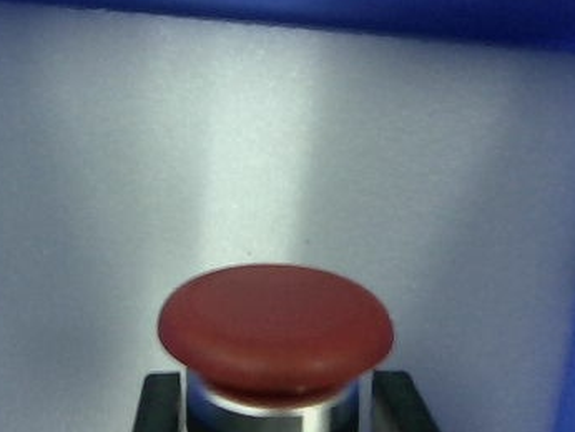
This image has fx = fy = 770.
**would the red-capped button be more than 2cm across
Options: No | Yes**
Yes

